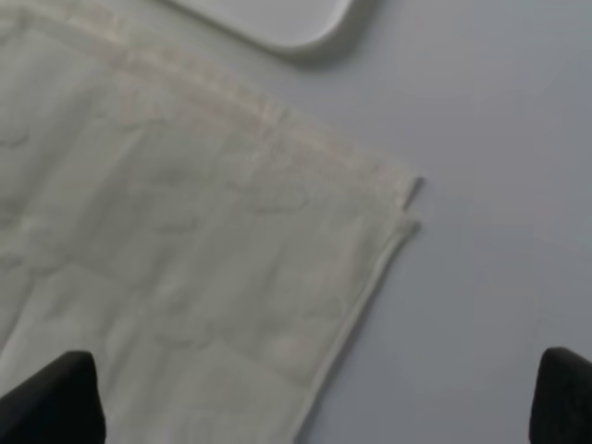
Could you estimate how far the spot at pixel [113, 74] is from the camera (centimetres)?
29.1cm.

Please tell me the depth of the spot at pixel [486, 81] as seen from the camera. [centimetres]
Depth: 29.4cm.

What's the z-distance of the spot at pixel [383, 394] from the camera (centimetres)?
Depth: 28.5cm.

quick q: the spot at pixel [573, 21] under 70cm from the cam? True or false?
True.

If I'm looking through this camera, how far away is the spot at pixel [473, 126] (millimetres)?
Roughly 293mm.

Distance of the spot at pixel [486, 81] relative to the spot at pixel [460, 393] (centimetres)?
I get 16.0cm.

